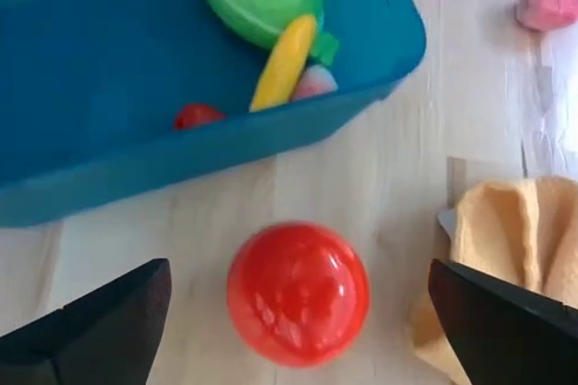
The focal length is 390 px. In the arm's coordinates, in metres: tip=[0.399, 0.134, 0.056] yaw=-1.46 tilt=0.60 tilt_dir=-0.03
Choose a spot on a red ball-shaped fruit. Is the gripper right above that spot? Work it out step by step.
Red ball-shaped fruit: pixel (297, 295)
Spot straight below the gripper: (298, 280)
Error right in the image ≈ 0.000 m
Error up in the image ≈ -0.005 m
Image right, in the arm's axes = (cos(yaw), sin(yaw)) = (cos(-1.46), sin(-1.46)) = (0.111, -0.994)
Image up, in the arm's axes = (-sin(yaw), cos(yaw)) = (0.994, 0.111)
Move = error right * image right + error up * image up = 0.000 * (0.111, -0.994) + (-0.005) * (0.994, 0.111) = (-0.005, -0.001) m
Goal = tip + move = (0.399, 0.134) + (-0.005, -0.001) = (0.394, 0.133) m
Distance to move = sqrt((-0.005)^2 + (-0.001)^2) = 0.005 m
Lined up (within 0.02 m)? 0.005 < 0.02, so yes
